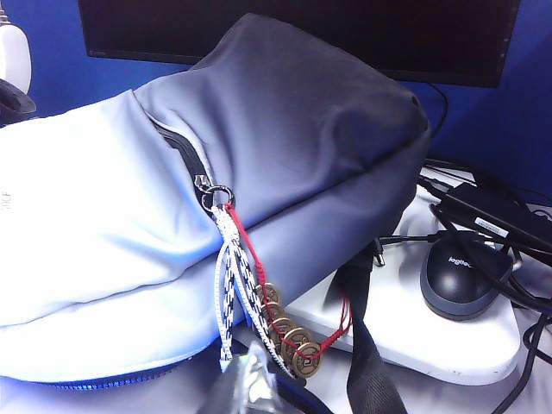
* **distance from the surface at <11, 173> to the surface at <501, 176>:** 66.0 cm
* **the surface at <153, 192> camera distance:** 29.9 cm
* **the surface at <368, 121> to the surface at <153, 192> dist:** 17.2 cm
